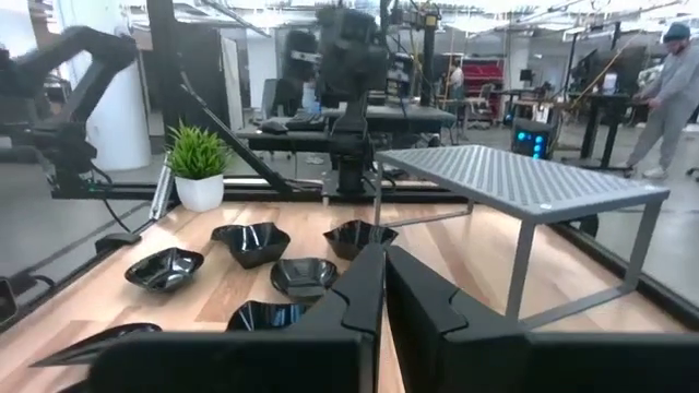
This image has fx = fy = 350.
To centre the glossy black teardrop-shaped plate @ (85,349) in the shot, which way should the camera pan, left or right?
left
Taking max over x of the image's centre point and the glossy black teardrop-shaped plate @ (85,349), which would be picked, the object or the centre?
the centre
